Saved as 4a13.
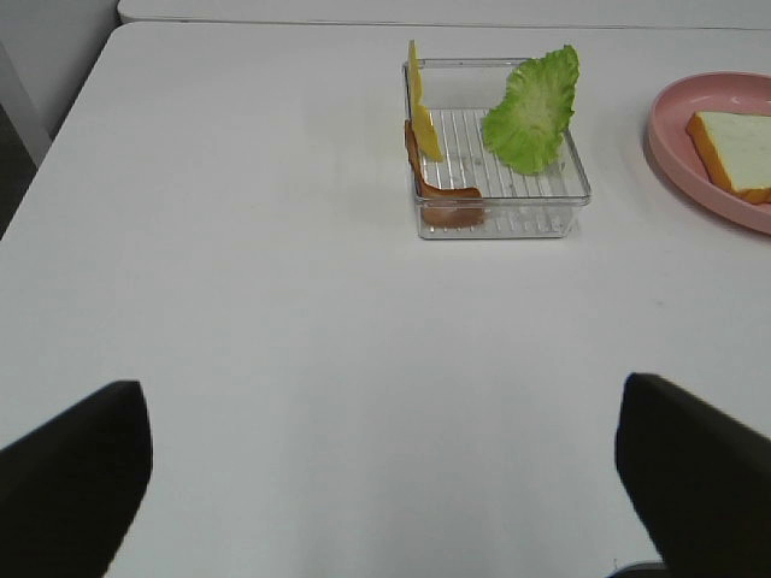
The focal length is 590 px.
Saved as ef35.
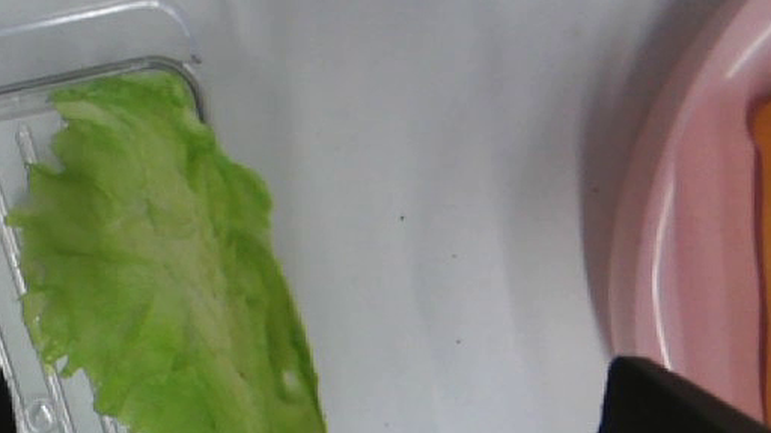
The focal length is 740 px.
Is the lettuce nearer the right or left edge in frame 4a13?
right
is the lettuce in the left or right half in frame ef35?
left
